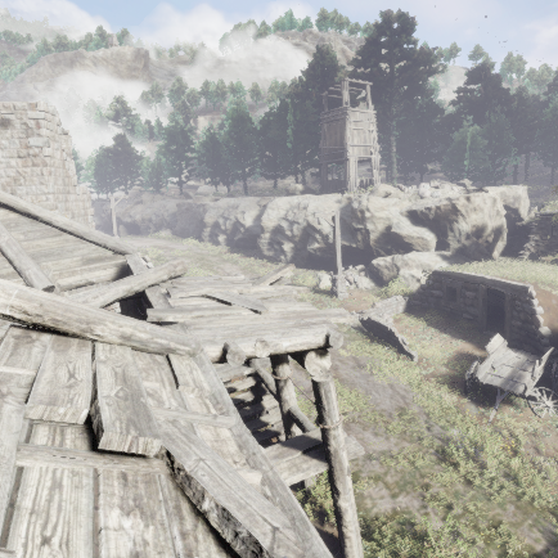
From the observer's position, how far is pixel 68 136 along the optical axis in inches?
1106

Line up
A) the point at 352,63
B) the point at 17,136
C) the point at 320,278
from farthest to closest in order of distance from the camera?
the point at 352,63 > the point at 320,278 > the point at 17,136

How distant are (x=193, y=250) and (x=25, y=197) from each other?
16.7 metres

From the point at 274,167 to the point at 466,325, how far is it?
44126 mm

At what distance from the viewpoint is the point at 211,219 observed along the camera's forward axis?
130ft

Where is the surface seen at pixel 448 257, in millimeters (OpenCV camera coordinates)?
(10275, -1328, 23916)

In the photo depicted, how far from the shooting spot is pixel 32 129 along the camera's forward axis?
18958 mm

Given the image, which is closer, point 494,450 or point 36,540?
point 36,540

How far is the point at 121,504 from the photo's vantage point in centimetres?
300

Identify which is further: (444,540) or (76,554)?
(444,540)

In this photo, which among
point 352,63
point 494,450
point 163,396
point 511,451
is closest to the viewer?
point 163,396

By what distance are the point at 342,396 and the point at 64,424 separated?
10.5 m

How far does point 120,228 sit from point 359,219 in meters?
39.2

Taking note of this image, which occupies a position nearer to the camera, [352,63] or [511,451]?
[511,451]

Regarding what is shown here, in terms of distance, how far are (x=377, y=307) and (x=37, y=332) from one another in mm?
15986

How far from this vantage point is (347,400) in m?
13.2

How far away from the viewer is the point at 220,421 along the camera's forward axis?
4.62m

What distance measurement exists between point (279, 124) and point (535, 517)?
130 feet

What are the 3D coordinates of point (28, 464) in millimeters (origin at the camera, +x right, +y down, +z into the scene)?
(-1607, 1184, 3052)

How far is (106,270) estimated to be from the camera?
14.4 metres

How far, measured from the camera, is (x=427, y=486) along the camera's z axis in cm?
1030

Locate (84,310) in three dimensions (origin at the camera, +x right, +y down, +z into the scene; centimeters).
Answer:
(-241, 35, 555)

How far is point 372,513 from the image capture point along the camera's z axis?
32.2ft
